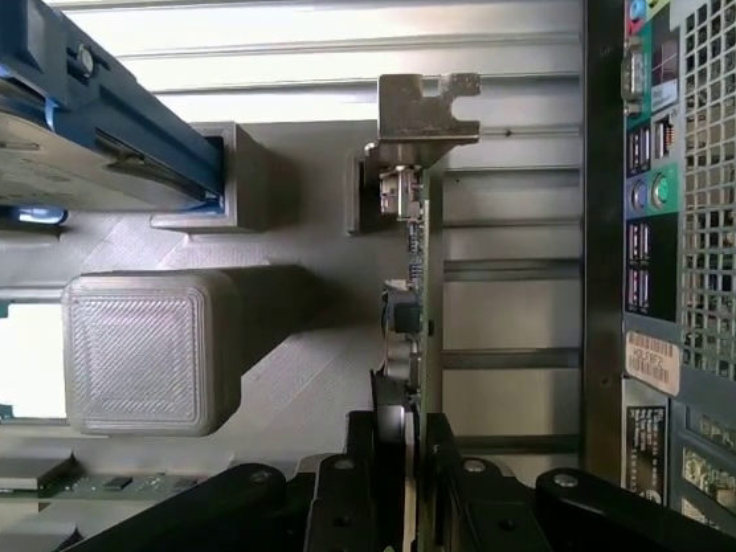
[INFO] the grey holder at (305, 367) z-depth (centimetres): 23.0
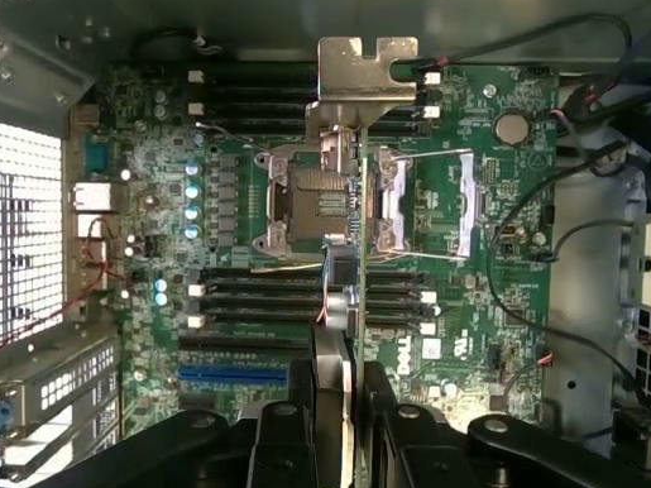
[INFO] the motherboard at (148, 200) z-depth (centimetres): 31.7
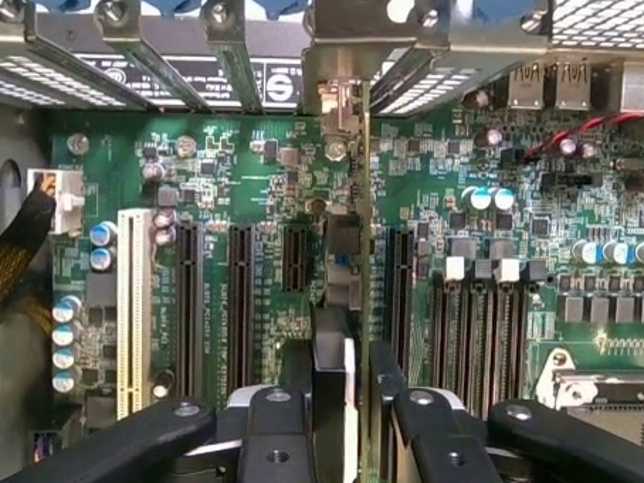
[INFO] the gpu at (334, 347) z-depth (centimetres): 14.1
